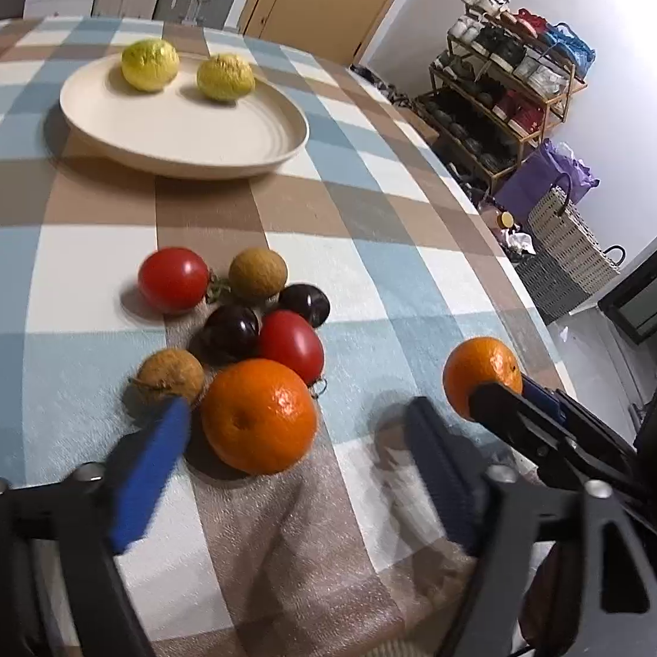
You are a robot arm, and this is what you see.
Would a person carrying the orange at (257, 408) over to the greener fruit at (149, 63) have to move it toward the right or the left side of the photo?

Left

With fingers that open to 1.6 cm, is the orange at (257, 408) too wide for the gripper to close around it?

Yep

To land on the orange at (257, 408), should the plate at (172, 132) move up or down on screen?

Down

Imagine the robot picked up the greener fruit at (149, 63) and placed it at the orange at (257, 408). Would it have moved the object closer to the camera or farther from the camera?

Closer

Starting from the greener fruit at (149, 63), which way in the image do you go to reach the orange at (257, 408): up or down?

Down

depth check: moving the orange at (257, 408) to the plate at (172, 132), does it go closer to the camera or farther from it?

Farther

